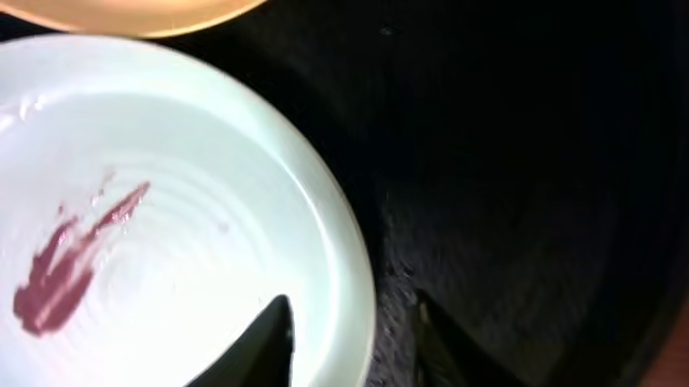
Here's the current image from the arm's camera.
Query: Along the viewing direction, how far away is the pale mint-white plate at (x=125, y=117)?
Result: ~12.6 cm
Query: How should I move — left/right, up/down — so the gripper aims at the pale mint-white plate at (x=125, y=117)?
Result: left 7.9 cm, up 4.3 cm
